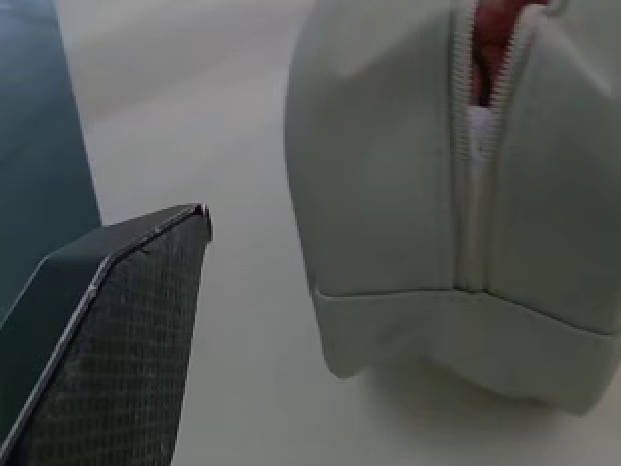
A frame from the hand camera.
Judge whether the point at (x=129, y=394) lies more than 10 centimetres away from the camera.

No

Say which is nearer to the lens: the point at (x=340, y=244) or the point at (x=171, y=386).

The point at (x=171, y=386) is closest.

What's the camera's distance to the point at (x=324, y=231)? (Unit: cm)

20.1 centimetres.

